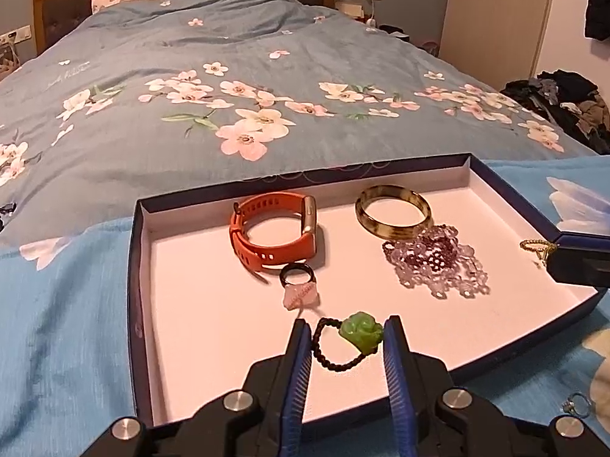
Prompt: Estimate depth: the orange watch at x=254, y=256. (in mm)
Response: It's about 233 mm away.

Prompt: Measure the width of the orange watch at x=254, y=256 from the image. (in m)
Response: About 0.059 m, judging by the image.

